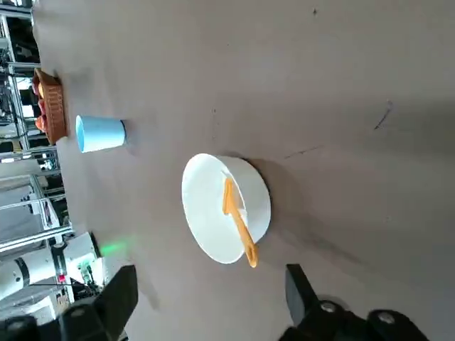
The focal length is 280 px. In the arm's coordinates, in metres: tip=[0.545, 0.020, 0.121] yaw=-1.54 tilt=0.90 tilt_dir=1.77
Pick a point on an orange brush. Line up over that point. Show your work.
Orange brush: pixel (229, 206)
Spot straight below the gripper: (334, 212)
Offset right in the picture: about -0.110 m
Offset up in the picture: about -0.021 m, after correcting for the viewing angle (in raw pixels, the point is above the landing spot)
Picture right, in the arm's axes = (cos(yaw), sin(yaw)) = (cos(-1.54), sin(-1.54)) = (0.031, -1.000)
Picture up, in the arm's axes = (-sin(yaw), cos(yaw)) = (1.000, 0.031)
Move = offset right * picture right + offset up * picture up = -0.110 * (0.031, -1.000) + (-0.021) * (1.000, 0.031) = (-0.024, 0.109) m
New position = tip + move = (0.545, 0.020) + (-0.024, 0.109) = (0.521, 0.129) m
Length of the move = sqrt((-0.024)^2 + 0.109^2) = 0.112 m
Lined up before the move (within 0.02 m)? 0.112 >= 0.02, so no
